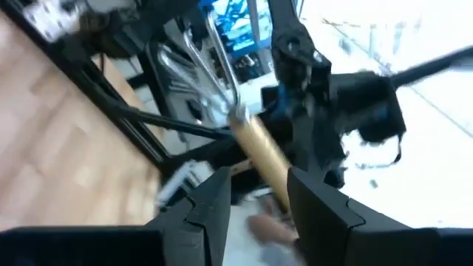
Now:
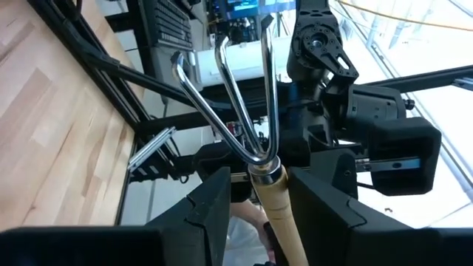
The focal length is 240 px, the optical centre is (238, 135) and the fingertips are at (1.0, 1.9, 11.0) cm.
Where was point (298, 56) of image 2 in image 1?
[279, 60]
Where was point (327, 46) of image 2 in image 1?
[301, 47]
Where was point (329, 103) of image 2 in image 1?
[315, 93]
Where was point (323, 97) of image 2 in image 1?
[310, 89]
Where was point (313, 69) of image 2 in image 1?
[295, 68]
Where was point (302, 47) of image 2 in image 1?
[280, 52]
